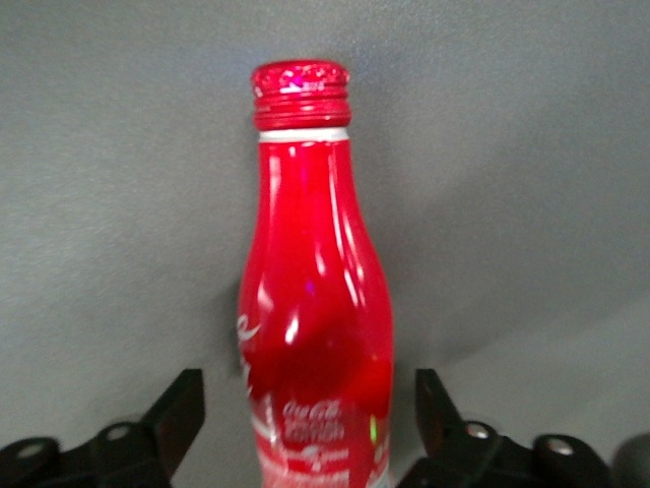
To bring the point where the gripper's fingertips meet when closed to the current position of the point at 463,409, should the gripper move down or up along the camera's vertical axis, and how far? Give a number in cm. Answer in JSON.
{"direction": "down", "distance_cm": 2.0}

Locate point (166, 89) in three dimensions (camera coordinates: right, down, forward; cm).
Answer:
(-5.5, -5.2, 13.0)

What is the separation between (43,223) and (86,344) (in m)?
0.049

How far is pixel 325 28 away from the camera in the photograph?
129mm

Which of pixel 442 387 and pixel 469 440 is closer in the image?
pixel 469 440

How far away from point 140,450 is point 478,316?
129 mm

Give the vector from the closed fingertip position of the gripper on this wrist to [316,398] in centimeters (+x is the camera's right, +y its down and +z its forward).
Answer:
(0.6, -0.7, -3.7)

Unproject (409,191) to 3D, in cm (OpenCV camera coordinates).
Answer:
(3.0, -2.0, 14.6)

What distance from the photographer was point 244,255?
0.482ft

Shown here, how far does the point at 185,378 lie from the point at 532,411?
0.151m

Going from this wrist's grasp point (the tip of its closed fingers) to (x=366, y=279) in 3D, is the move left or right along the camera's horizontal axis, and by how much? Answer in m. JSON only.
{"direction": "right", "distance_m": 0.021}

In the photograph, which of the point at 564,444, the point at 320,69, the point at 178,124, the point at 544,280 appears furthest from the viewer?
the point at 544,280

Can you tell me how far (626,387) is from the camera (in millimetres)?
177

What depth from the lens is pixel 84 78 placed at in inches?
5.01

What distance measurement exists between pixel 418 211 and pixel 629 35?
0.096 meters

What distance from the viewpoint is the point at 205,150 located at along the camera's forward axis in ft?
0.447

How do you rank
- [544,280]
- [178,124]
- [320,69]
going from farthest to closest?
[544,280] > [178,124] > [320,69]

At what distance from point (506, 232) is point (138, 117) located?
0.463ft

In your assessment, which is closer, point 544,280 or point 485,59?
point 485,59

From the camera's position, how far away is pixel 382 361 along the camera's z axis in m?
0.127

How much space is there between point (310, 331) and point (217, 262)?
0.052m

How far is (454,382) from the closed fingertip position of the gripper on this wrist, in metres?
0.066

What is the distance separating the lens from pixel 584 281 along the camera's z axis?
6.36 inches

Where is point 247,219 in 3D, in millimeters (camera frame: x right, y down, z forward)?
(-30, -9, 143)

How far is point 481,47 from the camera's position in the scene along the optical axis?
13.5 cm

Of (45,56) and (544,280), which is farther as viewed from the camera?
(544,280)

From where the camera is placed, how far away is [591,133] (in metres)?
0.145
